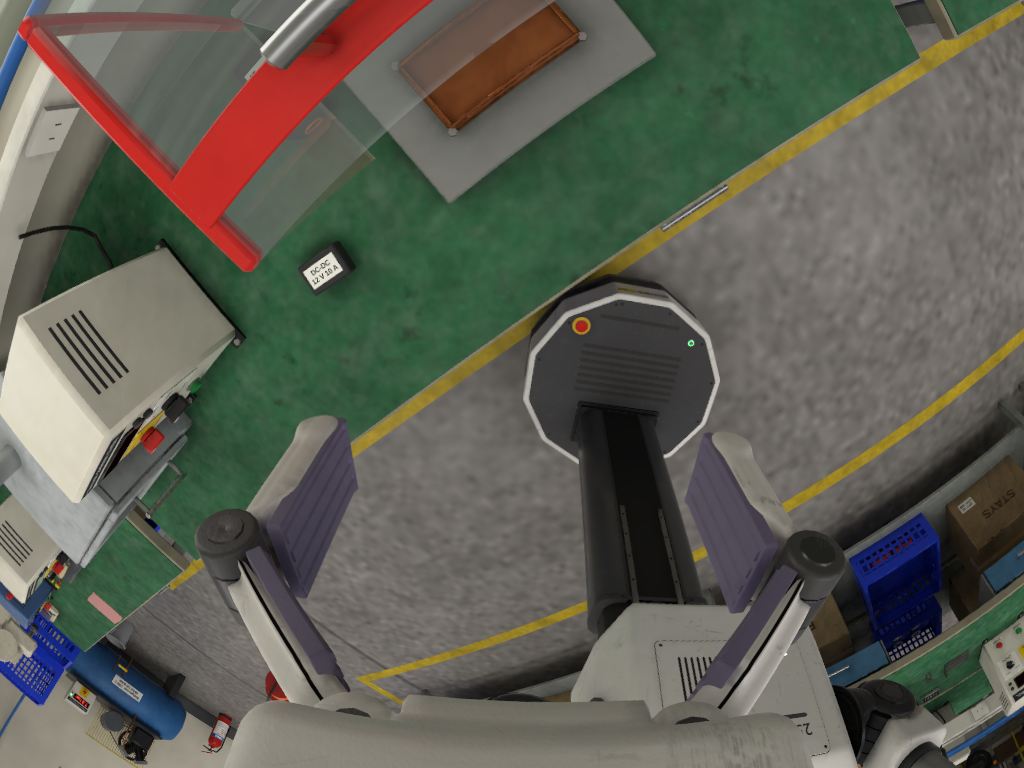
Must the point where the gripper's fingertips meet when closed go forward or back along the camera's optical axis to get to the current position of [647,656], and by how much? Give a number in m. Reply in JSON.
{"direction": "forward", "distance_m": 0.358}

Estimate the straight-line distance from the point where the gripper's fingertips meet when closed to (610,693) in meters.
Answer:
0.475

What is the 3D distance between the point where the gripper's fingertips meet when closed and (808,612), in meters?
0.082

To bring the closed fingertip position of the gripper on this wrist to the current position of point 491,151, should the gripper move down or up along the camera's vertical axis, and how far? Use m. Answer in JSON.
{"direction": "up", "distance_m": 0.301}

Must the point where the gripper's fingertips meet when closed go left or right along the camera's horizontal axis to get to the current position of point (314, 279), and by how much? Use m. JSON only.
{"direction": "left", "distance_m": 0.279}

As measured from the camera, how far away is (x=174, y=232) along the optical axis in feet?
2.122

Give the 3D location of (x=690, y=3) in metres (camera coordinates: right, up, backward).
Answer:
(0.223, 0.476, -0.464)

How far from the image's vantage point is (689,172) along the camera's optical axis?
57.2cm

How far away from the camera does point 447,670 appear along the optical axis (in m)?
2.594

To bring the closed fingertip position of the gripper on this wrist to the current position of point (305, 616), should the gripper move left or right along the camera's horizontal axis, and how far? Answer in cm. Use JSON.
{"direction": "left", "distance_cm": 3.9}

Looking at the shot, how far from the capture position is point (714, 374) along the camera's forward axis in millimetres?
1317

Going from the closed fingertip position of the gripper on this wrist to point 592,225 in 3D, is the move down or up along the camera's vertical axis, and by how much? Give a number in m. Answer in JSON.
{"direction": "up", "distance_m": 0.227}

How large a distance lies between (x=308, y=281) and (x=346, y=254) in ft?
0.219

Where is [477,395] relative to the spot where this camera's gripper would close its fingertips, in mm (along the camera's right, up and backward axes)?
(-121, -18, -1559)

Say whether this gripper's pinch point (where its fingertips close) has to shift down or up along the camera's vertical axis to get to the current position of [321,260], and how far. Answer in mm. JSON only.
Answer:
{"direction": "up", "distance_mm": 191}

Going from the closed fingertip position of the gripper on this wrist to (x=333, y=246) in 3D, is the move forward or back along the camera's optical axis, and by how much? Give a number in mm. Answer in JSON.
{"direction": "forward", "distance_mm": 490}

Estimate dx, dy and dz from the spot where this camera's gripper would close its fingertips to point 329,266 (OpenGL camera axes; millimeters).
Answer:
(-253, 182, -501)

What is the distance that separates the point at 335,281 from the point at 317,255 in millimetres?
45

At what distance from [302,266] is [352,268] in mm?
73

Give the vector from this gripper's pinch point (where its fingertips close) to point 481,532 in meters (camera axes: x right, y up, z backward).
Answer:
(-0.130, -0.597, -1.866)
